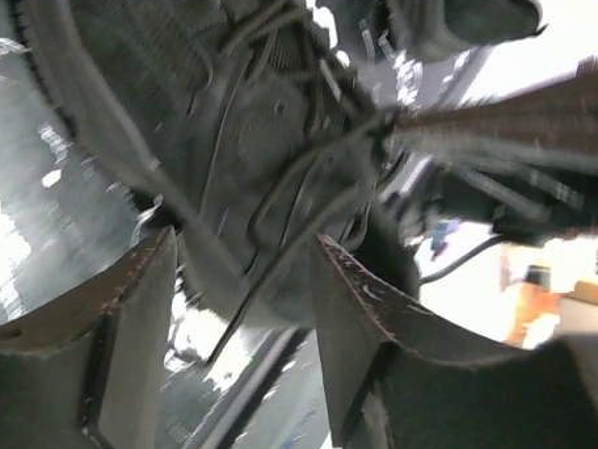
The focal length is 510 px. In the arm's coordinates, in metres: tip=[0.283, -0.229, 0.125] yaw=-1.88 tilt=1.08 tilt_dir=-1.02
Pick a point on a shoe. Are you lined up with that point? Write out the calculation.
Shoe: pixel (186, 63)
Going straight down, the gripper lands at: (42, 197)
Offset right in the picture ≈ 0.023 m
Offset up in the picture ≈ 0.056 m
Picture right, in the arm's axes = (cos(yaw), sin(yaw)) = (cos(-1.88), sin(-1.88)) = (-0.304, -0.953)
Picture up, in the arm's axes = (-sin(yaw), cos(yaw)) = (0.953, -0.304)
Move = offset right · picture right + offset up · picture up = 0.023 · (-0.304, -0.953) + 0.056 · (0.953, -0.304) = (0.046, -0.039) m
Goal = tip + move = (0.283, -0.229) + (0.046, -0.039) = (0.329, -0.268) m
Length of the move = √(0.046² + (-0.039)²) = 0.060 m
Lined up (within 0.02 m)? 0.060 ≥ 0.02, so no
